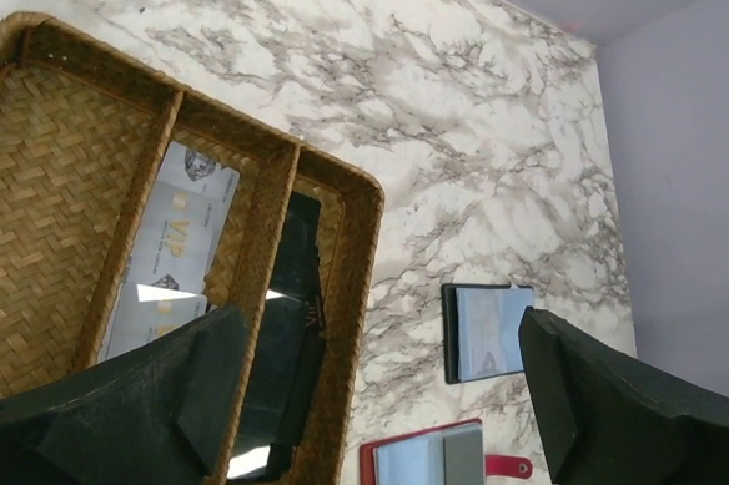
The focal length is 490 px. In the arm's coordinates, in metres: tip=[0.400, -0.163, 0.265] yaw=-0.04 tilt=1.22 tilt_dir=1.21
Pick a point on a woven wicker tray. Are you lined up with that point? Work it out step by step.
Woven wicker tray: at (90, 120)
Where the gripper would land if it went straight down: (158, 345)
Offset right in the image ~ -0.059 m
Offset up in the image ~ 0.143 m
Image right, in the arm's axes = (cos(yaw), sin(yaw)) = (cos(-0.04), sin(-0.04)) = (0.999, -0.040)
Image up, in the arm's axes = (-sin(yaw), cos(yaw)) = (0.040, 0.999)
Move = offset right * image right + offset up * image up = -0.059 * (0.999, -0.040) + 0.143 * (0.040, 0.999) = (-0.053, 0.145) m
New position = tip + move = (0.400, -0.163) + (-0.053, 0.145) = (0.347, -0.018) m
Distance to move = sqrt((-0.053)**2 + 0.145**2) = 0.154 m
Lined up (within 0.02 m)? 0.154 >= 0.02, so no
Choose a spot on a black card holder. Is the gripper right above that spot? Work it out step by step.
Black card holder: at (451, 288)
Where the gripper would land if it went straight down: (158, 345)
Offset right in the image ~ 0.280 m
Offset up in the image ~ 0.067 m
Image right, in the arm's axes = (cos(yaw), sin(yaw)) = (cos(-0.04), sin(-0.04)) = (0.999, -0.040)
Image up, in the arm's axes = (-sin(yaw), cos(yaw)) = (0.040, 0.999)
Move = offset right * image right + offset up * image up = 0.280 * (0.999, -0.040) + 0.067 * (0.040, 0.999) = (0.282, 0.056) m
New position = tip + move = (0.400, -0.163) + (0.282, 0.056) = (0.682, -0.107) m
Distance to move = sqrt(0.282**2 + 0.056**2) = 0.288 m
Lined up (within 0.02 m)? 0.288 >= 0.02, so no
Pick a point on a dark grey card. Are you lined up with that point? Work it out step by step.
Dark grey card: at (464, 458)
Where the gripper would land if it went straight down: (158, 345)
Offset right in the image ~ 0.295 m
Offset up in the image ~ -0.103 m
Image right, in the arm's axes = (cos(yaw), sin(yaw)) = (cos(-0.04), sin(-0.04)) = (0.999, -0.040)
Image up, in the arm's axes = (-sin(yaw), cos(yaw)) = (0.040, 0.999)
Move = offset right * image right + offset up * image up = 0.295 * (0.999, -0.040) + (-0.103) * (0.040, 0.999) = (0.291, -0.115) m
New position = tip + move = (0.400, -0.163) + (0.291, -0.115) = (0.691, -0.278) m
Distance to move = sqrt(0.291**2 + (-0.115)**2) = 0.313 m
Lined up (within 0.02 m)? 0.313 >= 0.02, so no
